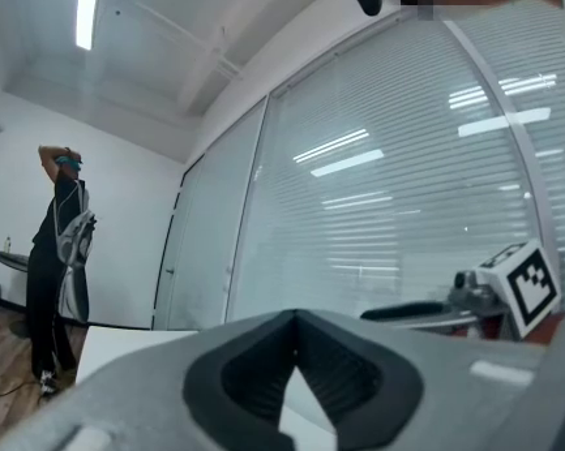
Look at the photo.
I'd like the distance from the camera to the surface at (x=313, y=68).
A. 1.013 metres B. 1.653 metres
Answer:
A
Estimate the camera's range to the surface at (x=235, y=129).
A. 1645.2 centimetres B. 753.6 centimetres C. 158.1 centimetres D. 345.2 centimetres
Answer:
C
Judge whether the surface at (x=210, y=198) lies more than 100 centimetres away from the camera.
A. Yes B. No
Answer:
A
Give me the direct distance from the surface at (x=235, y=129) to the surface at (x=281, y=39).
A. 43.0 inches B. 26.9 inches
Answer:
A
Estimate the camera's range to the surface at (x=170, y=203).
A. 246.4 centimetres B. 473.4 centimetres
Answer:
A
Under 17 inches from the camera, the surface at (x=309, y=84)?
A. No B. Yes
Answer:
A
